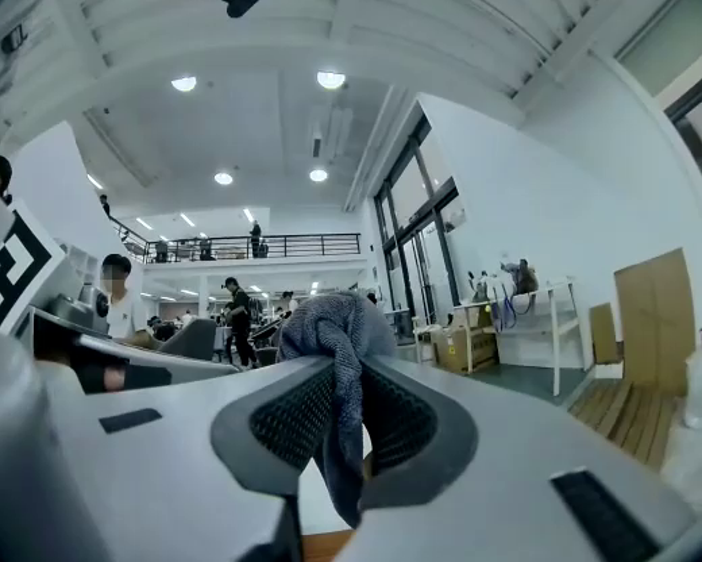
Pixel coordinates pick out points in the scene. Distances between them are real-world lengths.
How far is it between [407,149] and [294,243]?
448.7 centimetres

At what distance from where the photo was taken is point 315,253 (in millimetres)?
6719

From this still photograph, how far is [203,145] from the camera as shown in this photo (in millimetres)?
3933

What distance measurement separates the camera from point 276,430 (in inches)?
2.72

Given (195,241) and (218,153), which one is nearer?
(218,153)

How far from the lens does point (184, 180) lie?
189.28 inches

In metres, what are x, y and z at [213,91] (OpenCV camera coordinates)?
(-3.020, -3.984, 2.756)

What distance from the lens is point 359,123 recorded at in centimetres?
425.0

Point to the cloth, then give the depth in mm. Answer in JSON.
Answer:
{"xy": [328, 324], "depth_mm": 112}

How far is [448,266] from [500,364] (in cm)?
193.1

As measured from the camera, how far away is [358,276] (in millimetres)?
6946

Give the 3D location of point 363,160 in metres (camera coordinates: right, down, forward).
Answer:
(0.354, -3.338, 5.024)

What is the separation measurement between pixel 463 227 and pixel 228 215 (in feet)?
22.266

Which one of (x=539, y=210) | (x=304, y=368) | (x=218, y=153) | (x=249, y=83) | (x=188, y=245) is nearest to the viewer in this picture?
(x=304, y=368)

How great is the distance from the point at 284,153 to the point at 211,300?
472.2cm

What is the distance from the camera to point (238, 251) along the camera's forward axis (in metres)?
5.885

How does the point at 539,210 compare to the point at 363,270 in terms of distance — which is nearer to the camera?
the point at 539,210

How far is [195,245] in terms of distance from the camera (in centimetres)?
558.2
